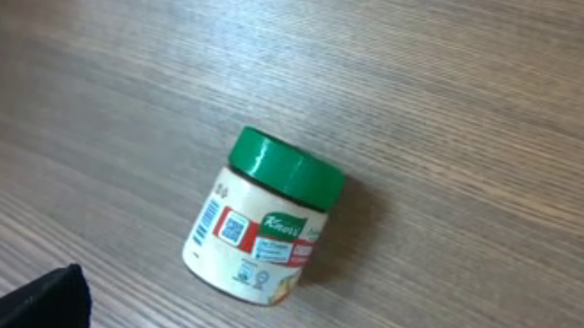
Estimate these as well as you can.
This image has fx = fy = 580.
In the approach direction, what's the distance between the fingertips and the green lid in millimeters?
187 millimeters
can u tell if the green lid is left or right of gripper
left
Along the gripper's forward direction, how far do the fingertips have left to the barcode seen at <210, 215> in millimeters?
179 millimeters
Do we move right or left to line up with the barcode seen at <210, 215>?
left
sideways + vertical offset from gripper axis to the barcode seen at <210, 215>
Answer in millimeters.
left 83 millimeters / down 118 millimeters
